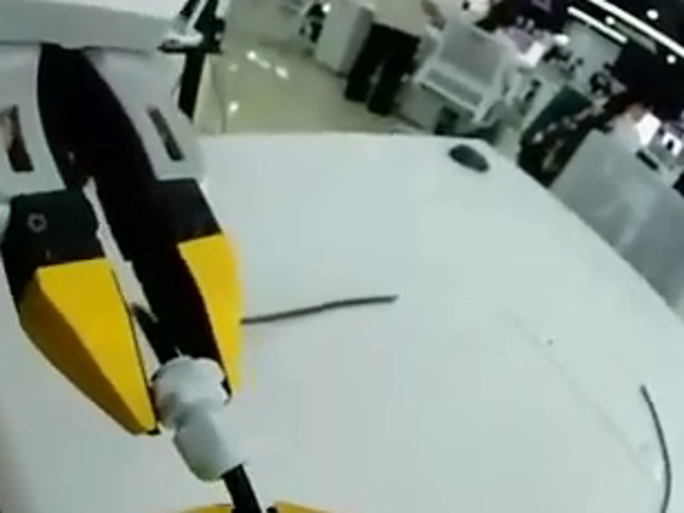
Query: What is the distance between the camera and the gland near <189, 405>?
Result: around 0.108 metres
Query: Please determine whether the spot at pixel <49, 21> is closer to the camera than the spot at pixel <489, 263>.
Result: yep
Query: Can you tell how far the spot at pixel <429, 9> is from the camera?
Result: around 3.116 metres
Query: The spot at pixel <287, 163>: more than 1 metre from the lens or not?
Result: nope
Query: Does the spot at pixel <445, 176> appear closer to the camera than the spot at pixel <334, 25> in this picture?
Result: yep
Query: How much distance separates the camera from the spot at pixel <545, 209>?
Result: around 0.993 metres
